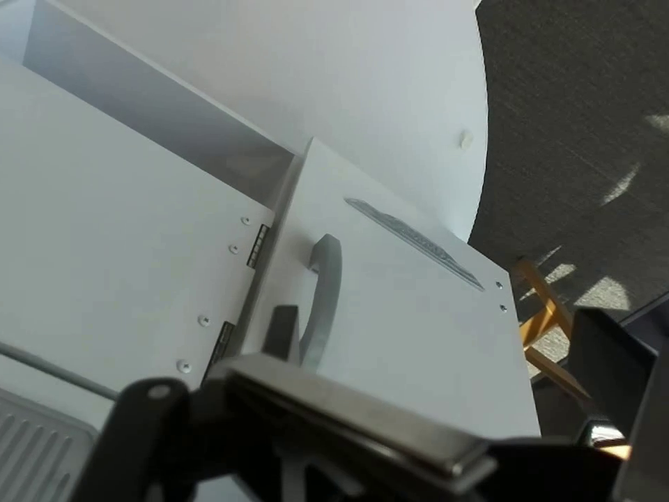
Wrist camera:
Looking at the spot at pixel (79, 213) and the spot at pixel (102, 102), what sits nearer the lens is the spot at pixel (79, 213).
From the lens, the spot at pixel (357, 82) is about 19.3 in away.
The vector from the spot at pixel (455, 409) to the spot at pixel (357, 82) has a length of 12.2 in.
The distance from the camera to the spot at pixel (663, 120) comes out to 47.9 in.
